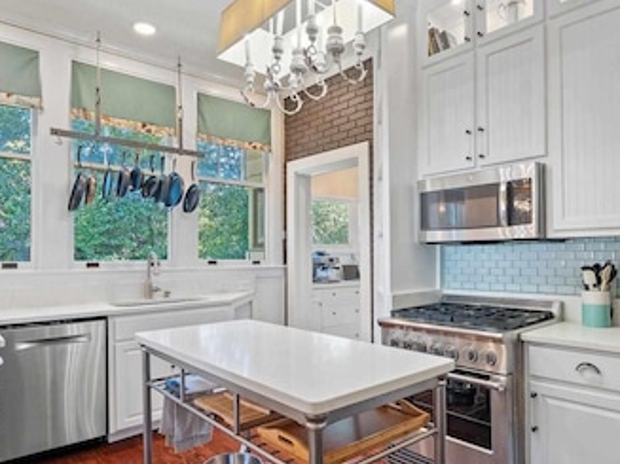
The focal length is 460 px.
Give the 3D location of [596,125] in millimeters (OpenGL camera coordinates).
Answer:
(1399, 506, -2330)

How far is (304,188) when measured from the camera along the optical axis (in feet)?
15.0

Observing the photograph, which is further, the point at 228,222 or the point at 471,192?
the point at 228,222

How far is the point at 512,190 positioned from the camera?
2559mm

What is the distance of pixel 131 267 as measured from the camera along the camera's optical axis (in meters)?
3.69

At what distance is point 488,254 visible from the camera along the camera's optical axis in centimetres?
302

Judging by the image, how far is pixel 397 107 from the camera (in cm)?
301

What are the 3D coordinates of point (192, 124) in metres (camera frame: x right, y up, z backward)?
(-1.03, 0.92, -4.13)

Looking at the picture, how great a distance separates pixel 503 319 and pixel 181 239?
2.68 meters

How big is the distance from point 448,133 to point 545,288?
1097 millimetres

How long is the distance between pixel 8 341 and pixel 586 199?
3.19 metres

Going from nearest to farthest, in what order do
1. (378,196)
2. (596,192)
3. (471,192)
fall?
(596,192) → (471,192) → (378,196)

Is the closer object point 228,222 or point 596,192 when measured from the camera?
point 596,192

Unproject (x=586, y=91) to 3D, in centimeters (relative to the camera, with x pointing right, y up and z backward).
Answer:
(136, 68, -236)

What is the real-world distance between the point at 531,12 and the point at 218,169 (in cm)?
272

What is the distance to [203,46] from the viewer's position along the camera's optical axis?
3769 millimetres

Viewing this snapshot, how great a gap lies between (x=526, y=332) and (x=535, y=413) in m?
0.38

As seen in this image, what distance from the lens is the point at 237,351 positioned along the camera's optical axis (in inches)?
66.3

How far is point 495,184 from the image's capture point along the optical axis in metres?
2.64

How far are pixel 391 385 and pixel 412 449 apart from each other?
1.46 meters

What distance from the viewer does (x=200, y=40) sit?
3.67 m

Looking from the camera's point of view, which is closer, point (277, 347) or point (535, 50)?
point (277, 347)

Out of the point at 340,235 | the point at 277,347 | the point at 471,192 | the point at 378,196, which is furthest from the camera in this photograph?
the point at 340,235
